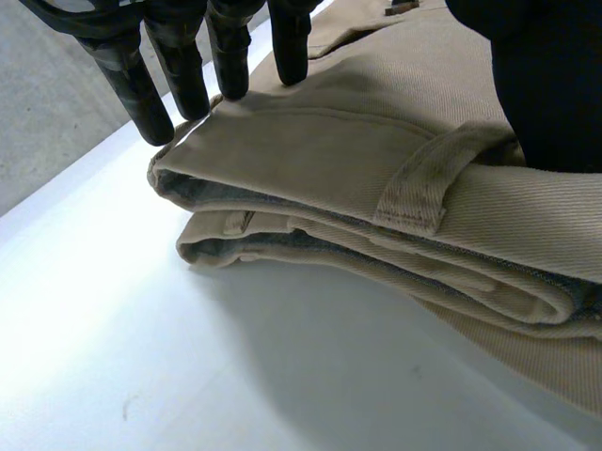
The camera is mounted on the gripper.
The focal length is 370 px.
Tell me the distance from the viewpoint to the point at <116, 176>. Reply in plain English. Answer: Relative to the camera, the point at <116, 176> sits at a depth of 38.5 cm.
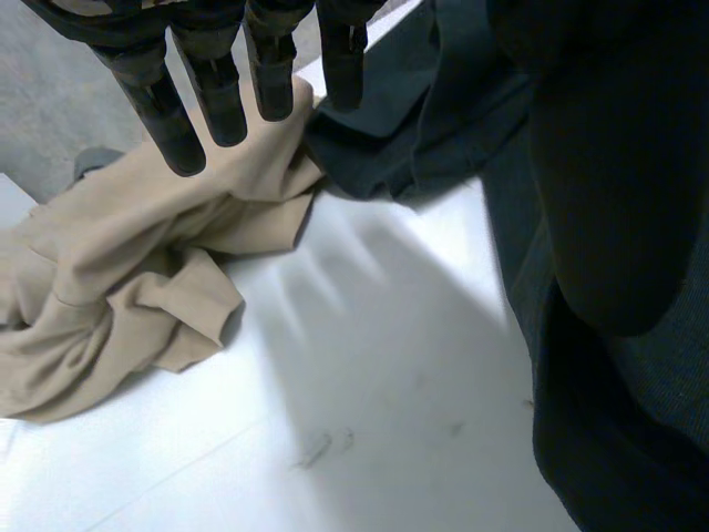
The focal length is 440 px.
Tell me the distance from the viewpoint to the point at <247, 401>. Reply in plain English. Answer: Relative to the camera, the point at <247, 401> sits at a depth of 19.6 cm.
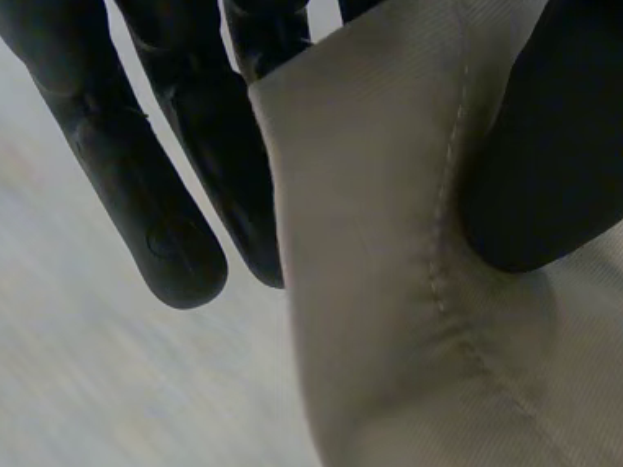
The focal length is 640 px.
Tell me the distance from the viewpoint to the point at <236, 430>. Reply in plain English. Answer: Relative to the camera, the point at <236, 430> sits at a depth of 60.7 cm.
